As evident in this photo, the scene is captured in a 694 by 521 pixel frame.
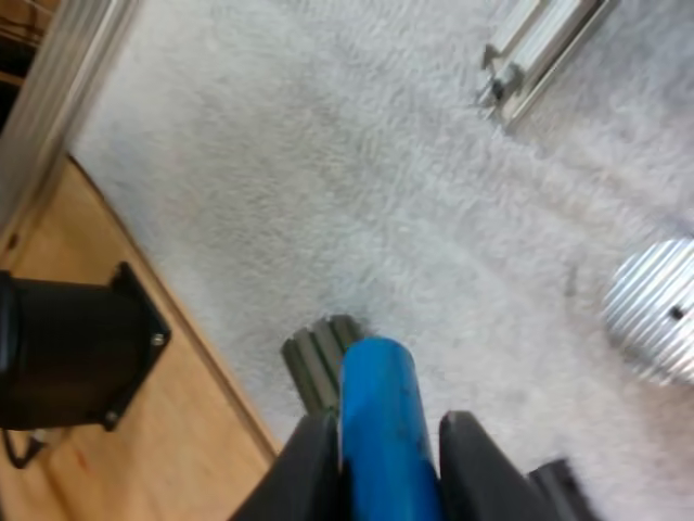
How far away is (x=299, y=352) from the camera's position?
12.32 inches

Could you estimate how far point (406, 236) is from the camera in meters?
0.327

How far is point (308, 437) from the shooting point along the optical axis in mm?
98

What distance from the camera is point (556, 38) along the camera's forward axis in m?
0.267

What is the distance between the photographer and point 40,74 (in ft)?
1.786

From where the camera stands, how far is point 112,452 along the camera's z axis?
0.460 m

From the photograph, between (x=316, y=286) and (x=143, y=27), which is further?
(x=143, y=27)

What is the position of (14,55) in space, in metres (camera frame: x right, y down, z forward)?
(-0.672, -0.425, 1.310)

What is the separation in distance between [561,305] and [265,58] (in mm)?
237

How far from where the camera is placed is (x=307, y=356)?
0.310 meters

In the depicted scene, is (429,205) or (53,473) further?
(53,473)

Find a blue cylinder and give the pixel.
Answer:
[375, 402]

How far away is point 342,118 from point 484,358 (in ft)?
0.500

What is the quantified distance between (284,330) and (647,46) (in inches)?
8.87

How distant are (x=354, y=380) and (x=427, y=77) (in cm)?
23.2

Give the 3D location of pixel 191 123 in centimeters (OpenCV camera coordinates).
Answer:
(-11.0, -9.9, 44.2)

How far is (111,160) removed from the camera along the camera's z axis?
497 millimetres
